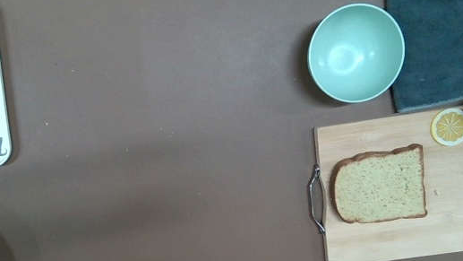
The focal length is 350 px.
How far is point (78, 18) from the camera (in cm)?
52.5
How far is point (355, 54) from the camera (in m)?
0.52
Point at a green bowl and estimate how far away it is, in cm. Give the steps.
Pixel: (355, 56)
Edge pixels: (356, 4), (356, 101)
Size in pixels = 101 - 4 = 97 px
Actual size: about 13.4 cm
Distance from the camera = focal length * actual size / size in pixels = 350 * 13.4 / 97 = 48.4 cm
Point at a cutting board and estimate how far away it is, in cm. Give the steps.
Pixel: (442, 231)
Edge pixels: (393, 115), (411, 257)
Size in pixels = sqrt((411 - 393)^2 + (257 - 115)^2) = 143 px
Actual size: about 23.6 cm
Distance from the camera = focal length * actual size / size in pixels = 350 * 23.6 / 143 = 57.8 cm
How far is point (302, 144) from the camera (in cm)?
55.0
